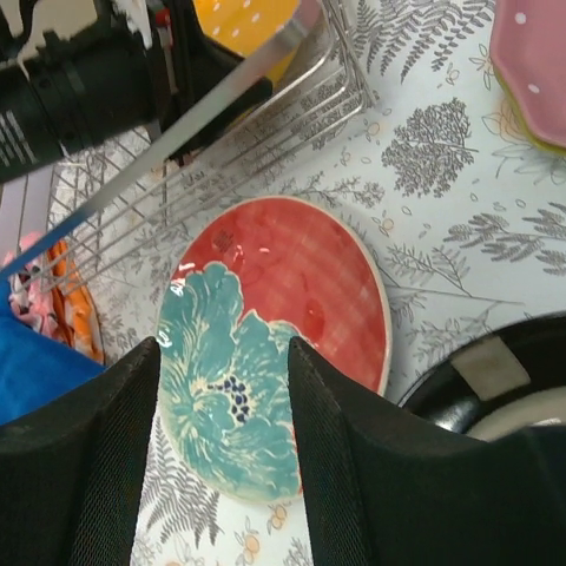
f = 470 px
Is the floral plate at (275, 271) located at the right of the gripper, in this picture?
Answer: Yes
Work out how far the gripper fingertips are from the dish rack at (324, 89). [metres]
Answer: 0.282 metres
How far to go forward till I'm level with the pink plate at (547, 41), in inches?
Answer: 6.3 inches
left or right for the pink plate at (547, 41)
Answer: Right
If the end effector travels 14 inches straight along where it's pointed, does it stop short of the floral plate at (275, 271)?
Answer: No
